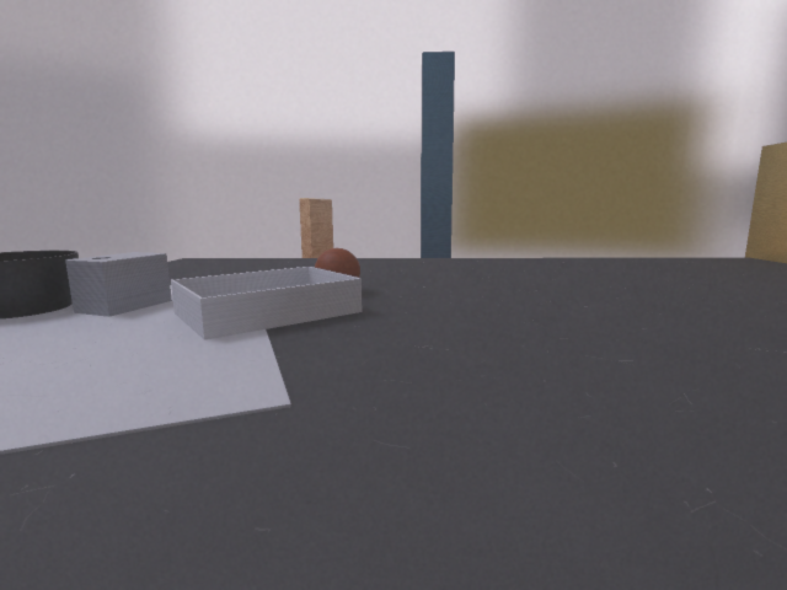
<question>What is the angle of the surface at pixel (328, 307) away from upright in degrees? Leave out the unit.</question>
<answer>0</answer>
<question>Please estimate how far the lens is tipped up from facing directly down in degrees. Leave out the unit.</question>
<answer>78</answer>
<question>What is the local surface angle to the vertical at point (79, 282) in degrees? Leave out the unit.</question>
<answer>0</answer>
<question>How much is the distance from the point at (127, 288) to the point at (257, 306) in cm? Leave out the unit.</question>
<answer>17.2</answer>
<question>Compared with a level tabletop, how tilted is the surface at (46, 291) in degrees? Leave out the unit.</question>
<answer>75</answer>
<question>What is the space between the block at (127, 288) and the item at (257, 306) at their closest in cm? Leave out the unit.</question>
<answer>5.1</answer>
